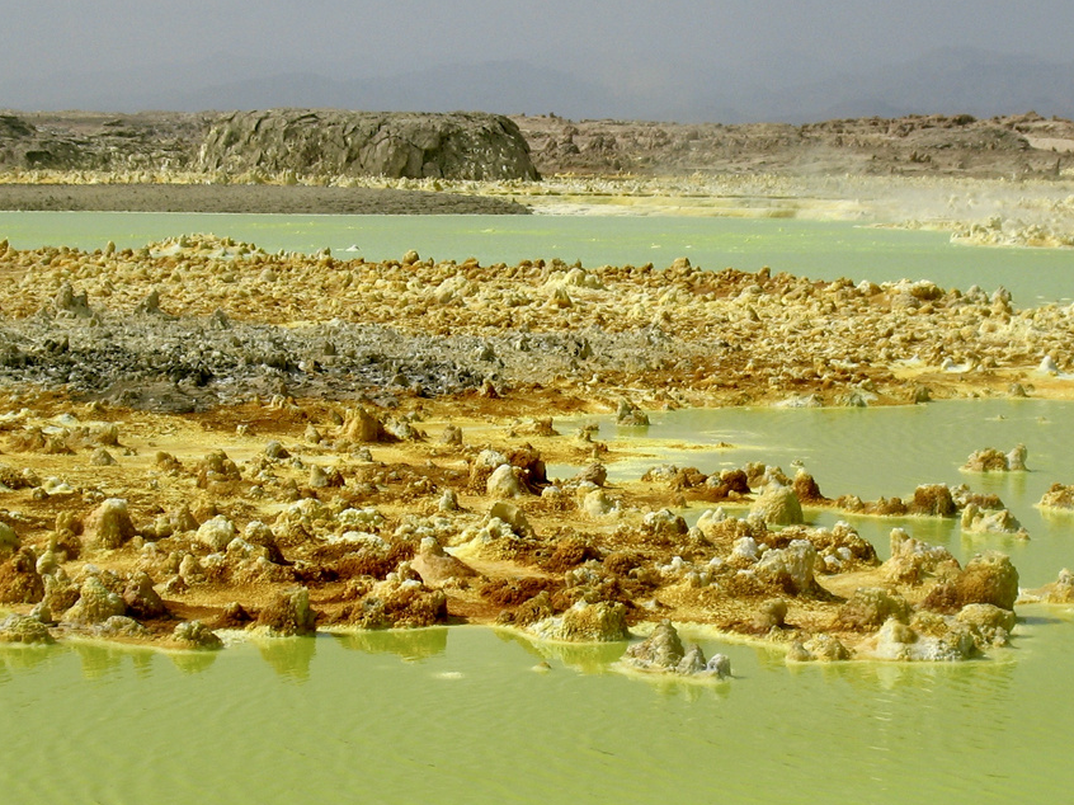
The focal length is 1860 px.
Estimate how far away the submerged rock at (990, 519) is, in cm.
1001.6
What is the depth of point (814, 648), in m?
7.336
